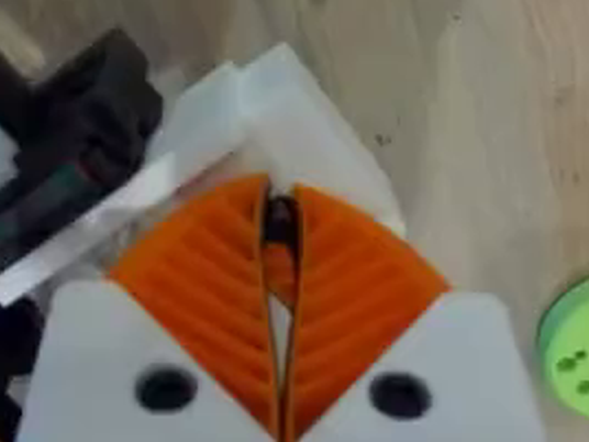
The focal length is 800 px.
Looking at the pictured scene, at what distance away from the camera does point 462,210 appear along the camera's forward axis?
40.4 cm

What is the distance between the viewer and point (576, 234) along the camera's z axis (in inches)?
16.17

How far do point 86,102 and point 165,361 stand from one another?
67mm

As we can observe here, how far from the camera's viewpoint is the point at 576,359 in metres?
0.425

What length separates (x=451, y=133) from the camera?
383 mm

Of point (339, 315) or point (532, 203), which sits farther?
point (532, 203)

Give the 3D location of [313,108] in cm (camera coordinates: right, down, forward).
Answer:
(0.4, -2.7, 19.0)

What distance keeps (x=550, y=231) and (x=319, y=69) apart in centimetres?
14.5

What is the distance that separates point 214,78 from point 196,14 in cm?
15.1

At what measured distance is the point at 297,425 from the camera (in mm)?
140

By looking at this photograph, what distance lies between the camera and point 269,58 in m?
0.208

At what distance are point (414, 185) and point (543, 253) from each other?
79 millimetres

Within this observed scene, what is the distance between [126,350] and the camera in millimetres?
145

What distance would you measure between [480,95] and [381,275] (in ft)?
0.749

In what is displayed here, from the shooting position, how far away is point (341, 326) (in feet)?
0.524

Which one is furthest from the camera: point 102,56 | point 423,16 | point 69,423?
point 423,16

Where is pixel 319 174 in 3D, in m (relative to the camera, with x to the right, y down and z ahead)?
(0.006, -0.011, 0.196)

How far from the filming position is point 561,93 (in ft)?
1.230

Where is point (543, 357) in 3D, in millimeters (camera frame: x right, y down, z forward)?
(129, 71, 428)

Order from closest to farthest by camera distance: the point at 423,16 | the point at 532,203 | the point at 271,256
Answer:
the point at 271,256, the point at 423,16, the point at 532,203

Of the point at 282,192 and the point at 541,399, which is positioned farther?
the point at 541,399

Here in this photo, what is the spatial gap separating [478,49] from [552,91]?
4.1 cm

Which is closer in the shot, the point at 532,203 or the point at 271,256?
the point at 271,256
